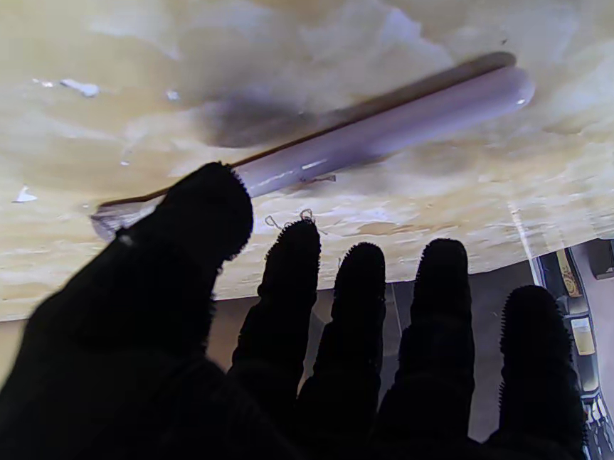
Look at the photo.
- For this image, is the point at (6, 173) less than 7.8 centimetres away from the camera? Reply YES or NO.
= NO.
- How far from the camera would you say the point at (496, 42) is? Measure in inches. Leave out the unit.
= 3.6
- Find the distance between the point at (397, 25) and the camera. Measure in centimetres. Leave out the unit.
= 8.3
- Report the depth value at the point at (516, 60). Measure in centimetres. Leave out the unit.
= 9.9
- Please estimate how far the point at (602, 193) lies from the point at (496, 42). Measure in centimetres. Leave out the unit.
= 19.5
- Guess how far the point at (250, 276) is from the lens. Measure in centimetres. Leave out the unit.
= 34.9
